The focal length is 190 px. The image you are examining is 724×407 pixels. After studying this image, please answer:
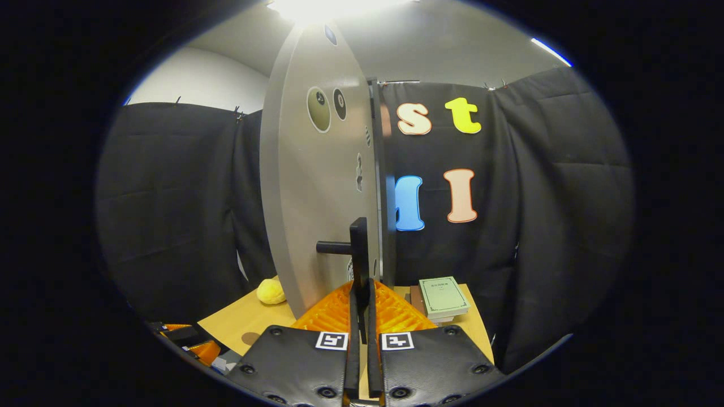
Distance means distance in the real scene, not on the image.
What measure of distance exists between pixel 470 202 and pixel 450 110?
0.619 metres

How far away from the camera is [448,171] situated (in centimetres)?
87.9

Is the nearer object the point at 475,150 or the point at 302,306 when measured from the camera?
the point at 302,306

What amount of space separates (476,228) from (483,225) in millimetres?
46

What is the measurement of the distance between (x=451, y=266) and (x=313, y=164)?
1.036 metres

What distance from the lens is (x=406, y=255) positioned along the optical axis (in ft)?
3.090

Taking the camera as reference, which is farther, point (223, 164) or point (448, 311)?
point (223, 164)

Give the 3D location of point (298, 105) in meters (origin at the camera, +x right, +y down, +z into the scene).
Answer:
(-0.046, -0.082, 0.104)

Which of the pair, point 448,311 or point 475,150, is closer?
point 448,311

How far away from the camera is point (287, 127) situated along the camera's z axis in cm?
9.6

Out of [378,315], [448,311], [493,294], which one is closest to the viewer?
[378,315]

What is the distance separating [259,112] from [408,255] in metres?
1.459

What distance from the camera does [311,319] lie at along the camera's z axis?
8.4cm

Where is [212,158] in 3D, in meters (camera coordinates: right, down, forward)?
(-0.960, -0.358, 0.824)

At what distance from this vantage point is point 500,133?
77.4cm

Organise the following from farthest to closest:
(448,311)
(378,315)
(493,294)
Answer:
(493,294) > (448,311) > (378,315)

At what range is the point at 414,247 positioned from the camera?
36.69 inches

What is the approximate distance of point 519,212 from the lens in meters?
0.733

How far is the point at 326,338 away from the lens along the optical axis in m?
0.063

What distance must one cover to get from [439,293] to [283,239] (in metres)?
0.750

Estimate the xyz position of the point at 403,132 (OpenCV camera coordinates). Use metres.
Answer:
(0.217, -0.459, 0.881)

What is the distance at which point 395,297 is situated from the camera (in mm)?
111

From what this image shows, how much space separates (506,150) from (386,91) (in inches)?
32.65
